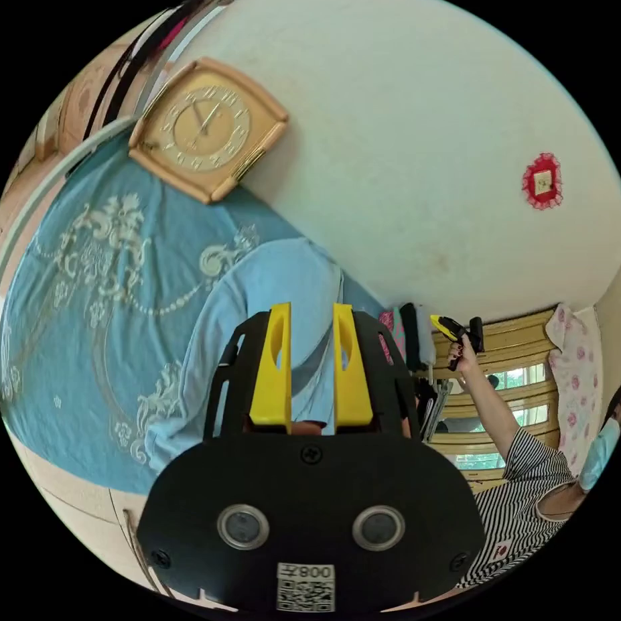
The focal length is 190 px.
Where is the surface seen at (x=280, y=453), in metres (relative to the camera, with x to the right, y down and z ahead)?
(-0.009, 0.043, 0.046)

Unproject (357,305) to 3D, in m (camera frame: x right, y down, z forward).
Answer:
(0.244, -0.025, 0.953)

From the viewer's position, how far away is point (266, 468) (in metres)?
0.042

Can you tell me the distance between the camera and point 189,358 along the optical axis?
13.33 inches

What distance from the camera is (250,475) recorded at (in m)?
0.040

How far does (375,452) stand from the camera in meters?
0.046

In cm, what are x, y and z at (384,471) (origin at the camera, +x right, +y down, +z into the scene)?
(2.2, 4.8, 4.0)

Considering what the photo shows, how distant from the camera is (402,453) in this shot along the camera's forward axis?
0.044 meters

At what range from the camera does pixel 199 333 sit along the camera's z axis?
36.7 centimetres

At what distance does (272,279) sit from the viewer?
0.560 m

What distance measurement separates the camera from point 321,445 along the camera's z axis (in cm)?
4.8

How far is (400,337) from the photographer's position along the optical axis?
1.011 meters
